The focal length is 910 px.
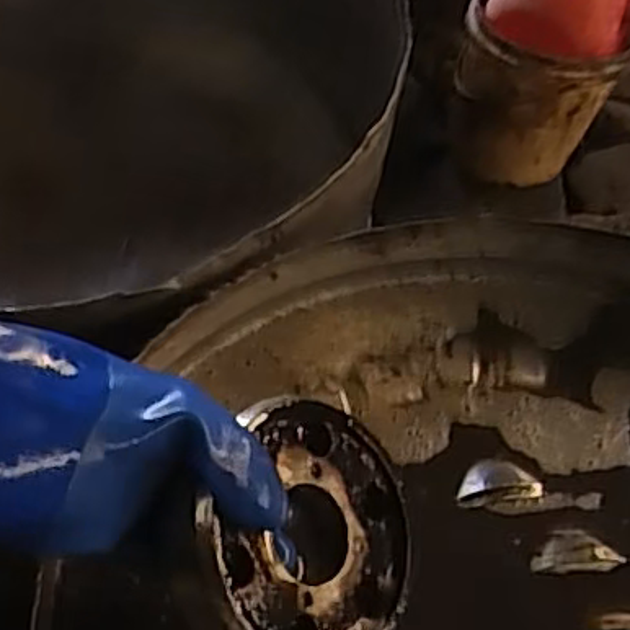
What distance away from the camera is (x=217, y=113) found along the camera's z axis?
993mm

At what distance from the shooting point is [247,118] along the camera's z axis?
0.980m

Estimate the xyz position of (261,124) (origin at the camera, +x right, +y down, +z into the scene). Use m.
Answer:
(-0.059, -0.187, 0.970)

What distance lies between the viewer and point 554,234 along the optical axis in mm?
667

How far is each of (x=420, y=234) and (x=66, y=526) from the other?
1.187ft

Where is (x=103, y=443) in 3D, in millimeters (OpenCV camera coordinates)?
(-85, 51, 359)

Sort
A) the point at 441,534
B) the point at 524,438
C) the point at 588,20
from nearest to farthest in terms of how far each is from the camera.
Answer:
the point at 441,534
the point at 524,438
the point at 588,20

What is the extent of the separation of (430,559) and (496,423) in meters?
0.119

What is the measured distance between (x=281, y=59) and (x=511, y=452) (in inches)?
20.35

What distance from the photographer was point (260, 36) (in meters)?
0.967

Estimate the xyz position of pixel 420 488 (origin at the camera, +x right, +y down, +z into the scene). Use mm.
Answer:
(65, 111, 583)

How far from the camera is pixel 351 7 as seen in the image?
91.9 cm

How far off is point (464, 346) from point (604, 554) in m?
0.166

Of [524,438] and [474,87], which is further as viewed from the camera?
[474,87]

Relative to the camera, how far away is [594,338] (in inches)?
26.28

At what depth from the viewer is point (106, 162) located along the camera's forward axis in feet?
3.195

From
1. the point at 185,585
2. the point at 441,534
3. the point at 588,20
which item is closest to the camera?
the point at 185,585

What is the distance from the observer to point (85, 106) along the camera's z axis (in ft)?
3.306

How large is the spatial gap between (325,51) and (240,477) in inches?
25.60

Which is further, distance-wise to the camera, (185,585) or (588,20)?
(588,20)

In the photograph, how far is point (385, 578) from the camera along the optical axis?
0.442 meters

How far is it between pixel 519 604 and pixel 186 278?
0.284 metres

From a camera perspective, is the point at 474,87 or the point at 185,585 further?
the point at 474,87
